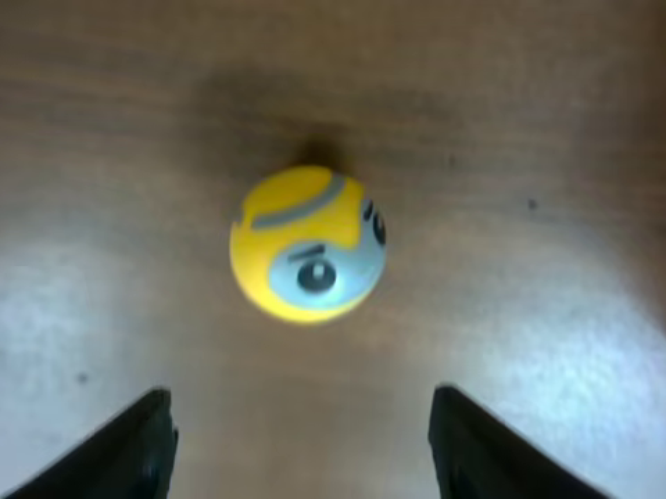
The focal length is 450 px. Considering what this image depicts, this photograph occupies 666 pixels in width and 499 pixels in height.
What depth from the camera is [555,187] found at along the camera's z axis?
19.3cm

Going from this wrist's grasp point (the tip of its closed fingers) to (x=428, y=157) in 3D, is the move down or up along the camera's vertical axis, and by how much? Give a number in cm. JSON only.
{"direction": "up", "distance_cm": 7.2}

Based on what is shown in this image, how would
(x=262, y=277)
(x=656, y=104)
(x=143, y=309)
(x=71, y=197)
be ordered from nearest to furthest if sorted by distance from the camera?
(x=262, y=277)
(x=656, y=104)
(x=71, y=197)
(x=143, y=309)

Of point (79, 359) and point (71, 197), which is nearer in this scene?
point (71, 197)

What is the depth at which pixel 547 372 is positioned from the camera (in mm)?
227

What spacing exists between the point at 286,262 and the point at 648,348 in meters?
0.185

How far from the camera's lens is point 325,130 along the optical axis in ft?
0.612

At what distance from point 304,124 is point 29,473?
276mm

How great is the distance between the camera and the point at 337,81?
0.179 meters

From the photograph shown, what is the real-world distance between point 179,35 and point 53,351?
177 millimetres

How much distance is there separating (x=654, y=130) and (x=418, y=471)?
0.664 feet

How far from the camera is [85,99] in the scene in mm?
184

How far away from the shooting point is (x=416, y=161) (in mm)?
190

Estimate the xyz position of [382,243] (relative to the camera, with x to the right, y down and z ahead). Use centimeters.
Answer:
(1.7, -0.2, 16.2)

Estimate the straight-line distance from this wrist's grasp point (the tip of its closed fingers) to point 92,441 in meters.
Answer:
0.041

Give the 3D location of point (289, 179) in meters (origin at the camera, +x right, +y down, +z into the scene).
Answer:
(-0.016, -0.025, 0.158)

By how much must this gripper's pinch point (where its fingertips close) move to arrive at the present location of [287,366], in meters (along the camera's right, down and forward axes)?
(-0.017, 0.027, 0.137)

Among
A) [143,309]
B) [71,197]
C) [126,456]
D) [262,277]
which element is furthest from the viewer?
[143,309]

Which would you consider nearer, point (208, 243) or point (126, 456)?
point (126, 456)

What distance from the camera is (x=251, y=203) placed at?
0.519ft

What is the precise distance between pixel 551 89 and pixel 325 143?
90 millimetres

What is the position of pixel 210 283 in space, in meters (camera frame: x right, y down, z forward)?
(-0.060, 0.016, 0.215)

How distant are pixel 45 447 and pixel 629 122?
0.345 metres

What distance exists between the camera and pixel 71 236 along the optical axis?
20.8 cm

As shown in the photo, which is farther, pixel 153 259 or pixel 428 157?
pixel 153 259

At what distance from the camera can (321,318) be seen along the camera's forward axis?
0.158m

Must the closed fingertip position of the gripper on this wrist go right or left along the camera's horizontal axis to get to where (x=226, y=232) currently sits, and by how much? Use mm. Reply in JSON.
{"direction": "left", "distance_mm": 42}
